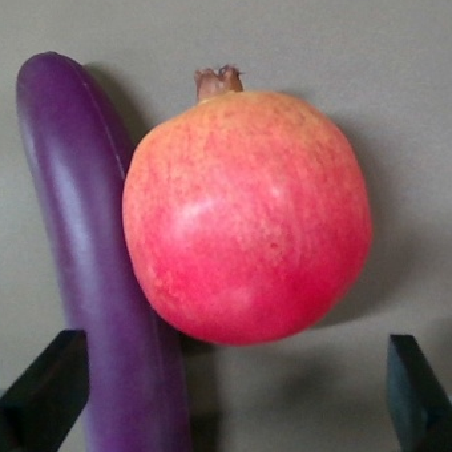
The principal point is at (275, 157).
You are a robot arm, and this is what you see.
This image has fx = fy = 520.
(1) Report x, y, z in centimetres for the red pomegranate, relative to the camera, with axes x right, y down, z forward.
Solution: (-0.8, 1.7, 13.4)
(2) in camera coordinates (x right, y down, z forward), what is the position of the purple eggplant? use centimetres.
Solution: (-6.1, 3.7, 17.9)
